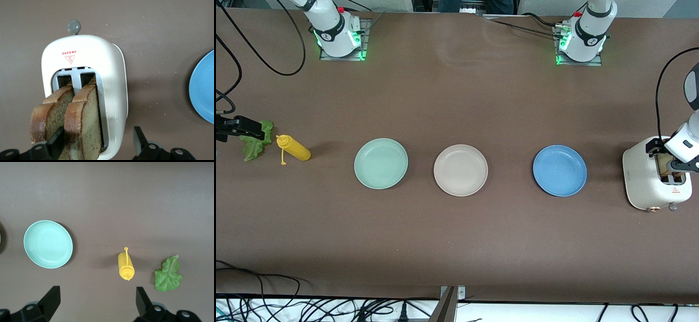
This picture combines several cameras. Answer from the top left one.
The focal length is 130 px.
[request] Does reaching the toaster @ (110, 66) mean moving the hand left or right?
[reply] Right
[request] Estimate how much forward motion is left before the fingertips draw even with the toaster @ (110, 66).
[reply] Approx. 4.0 centimeters
